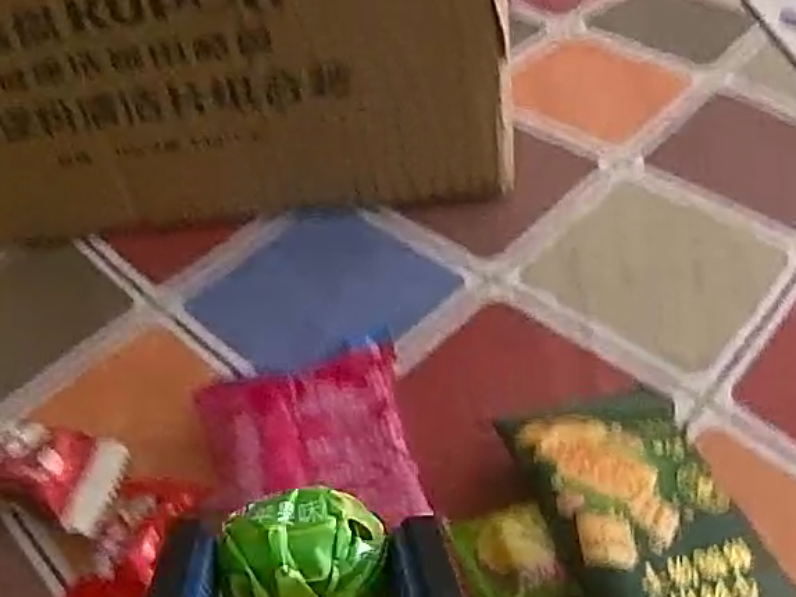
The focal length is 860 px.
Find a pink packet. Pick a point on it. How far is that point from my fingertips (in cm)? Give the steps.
Where the fingertips would meet: pixel (307, 548), depth ≈ 12.9 cm
Pink packet: pixel (311, 440), depth ≈ 20.2 cm
Forward = object depth - fingertip depth = 20.2 - 12.9 = 7.3 cm
Right of the fingertips ≈ 0.2 cm
Down from the fingertips ≈ -0.6 cm
Distance = √(forward² + right² + down²) = √(7.3² + 0.2² + (-0.6)²) = 7.3 cm
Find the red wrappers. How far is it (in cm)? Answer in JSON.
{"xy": [54, 482], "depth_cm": 20.9}
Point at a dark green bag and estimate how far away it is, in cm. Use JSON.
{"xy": [666, 551], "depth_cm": 15.9}
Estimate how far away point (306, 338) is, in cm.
25.2
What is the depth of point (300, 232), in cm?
28.7
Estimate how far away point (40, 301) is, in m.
0.29
